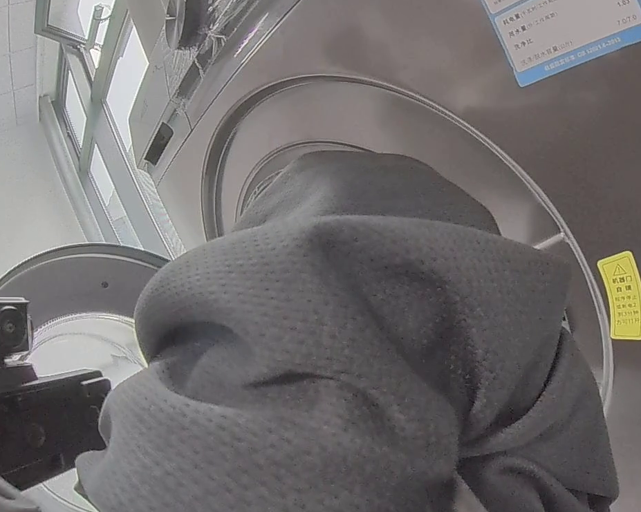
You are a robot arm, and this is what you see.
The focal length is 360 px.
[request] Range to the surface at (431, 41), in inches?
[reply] It's 6.3in away.
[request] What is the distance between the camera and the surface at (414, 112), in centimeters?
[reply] That's 19.1cm.
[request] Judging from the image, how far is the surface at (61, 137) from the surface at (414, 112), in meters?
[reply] Around 4.355m.
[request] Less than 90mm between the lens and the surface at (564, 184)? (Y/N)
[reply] N
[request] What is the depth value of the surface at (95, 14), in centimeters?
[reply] Somewhere near 171.9cm.
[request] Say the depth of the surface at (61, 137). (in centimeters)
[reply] About 331.9cm from the camera.
